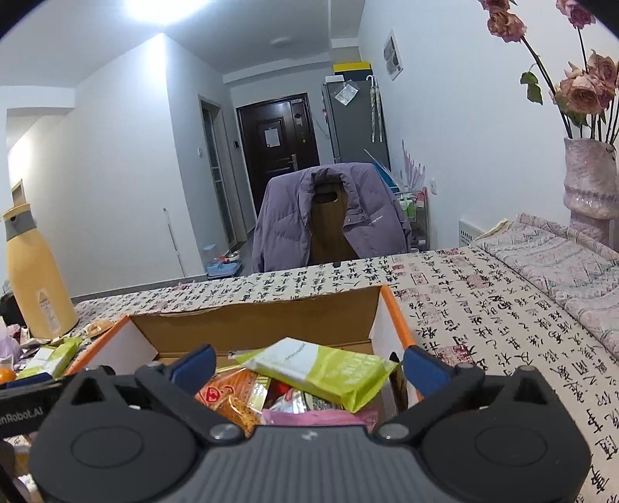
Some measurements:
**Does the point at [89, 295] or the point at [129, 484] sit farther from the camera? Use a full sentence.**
Of the point at [89, 295] and the point at [129, 484], the one sitting further away is the point at [89, 295].

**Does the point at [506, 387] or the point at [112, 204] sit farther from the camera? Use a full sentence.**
Of the point at [506, 387] and the point at [112, 204], the one sitting further away is the point at [112, 204].

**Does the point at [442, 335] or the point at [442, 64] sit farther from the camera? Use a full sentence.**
Of the point at [442, 335] and the point at [442, 64], the one sitting further away is the point at [442, 64].

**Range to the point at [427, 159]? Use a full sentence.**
The point at [427, 159] has a depth from the camera of 1631 millimeters.

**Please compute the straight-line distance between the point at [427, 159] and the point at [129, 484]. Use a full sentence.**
The direct distance between the point at [427, 159] and the point at [129, 484] works out to 1954 millimeters.

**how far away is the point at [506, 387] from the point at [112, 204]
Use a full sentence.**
The distance of the point at [112, 204] from the point at [506, 387] is about 3337 millimeters.

